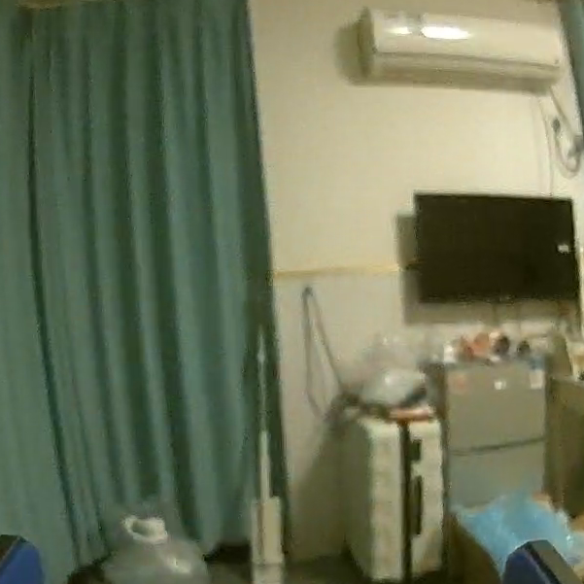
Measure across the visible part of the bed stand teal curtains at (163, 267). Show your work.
Actual size ≈ 89.0 cm
Edge pixels: (40, 275), (269, 261)
Size in the image = sqrt((269 - 40)^2 + (275 - 261)^2) = 229 px
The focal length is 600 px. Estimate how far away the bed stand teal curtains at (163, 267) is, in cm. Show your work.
Distance = focal length * actual size / size in the image = 600 * 89.0 / 229 = 233.2 cm
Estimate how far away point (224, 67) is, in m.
2.18
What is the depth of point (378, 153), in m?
2.23
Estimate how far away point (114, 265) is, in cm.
226.1
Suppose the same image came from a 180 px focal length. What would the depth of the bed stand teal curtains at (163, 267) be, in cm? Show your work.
Distance = focal length * actual size / size in the image = 180 * 89.0 / 229 = 70.0 cm
